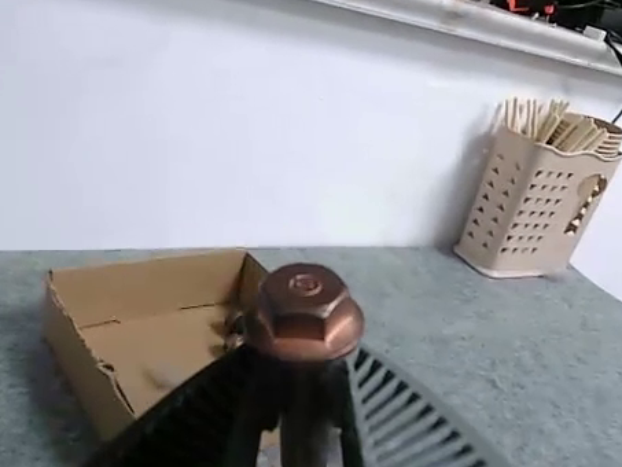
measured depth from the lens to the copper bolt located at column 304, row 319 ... 11.4cm
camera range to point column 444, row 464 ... 8.3cm
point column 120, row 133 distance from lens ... 49.6cm
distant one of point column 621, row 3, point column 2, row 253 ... point column 621, row 3
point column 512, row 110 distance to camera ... 67.4cm
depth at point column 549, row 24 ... 62.1cm
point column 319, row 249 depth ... 64.9cm
